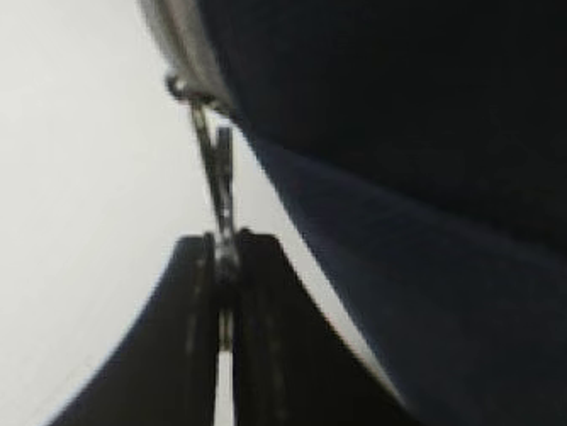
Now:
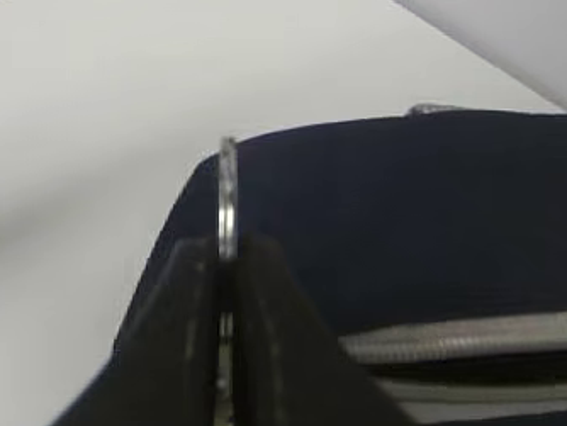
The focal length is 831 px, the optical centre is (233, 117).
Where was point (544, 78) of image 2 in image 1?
out of view
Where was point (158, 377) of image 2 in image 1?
on the gripper
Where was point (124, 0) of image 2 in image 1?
out of view
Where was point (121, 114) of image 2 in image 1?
out of view
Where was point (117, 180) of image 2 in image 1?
out of view
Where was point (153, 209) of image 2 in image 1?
out of view
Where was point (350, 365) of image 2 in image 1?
on the gripper
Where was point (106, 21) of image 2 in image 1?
out of view
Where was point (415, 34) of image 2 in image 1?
out of view
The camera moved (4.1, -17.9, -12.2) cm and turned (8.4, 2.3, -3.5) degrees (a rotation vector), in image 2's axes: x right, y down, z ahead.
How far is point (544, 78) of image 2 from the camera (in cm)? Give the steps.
In image 1: out of view, so can't triangulate
Depth by eye ≈ 56.6 cm
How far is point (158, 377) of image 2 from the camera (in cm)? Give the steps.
In image 1: it moves with the camera, so can't triangulate
Depth by eye ≈ 8.1 cm
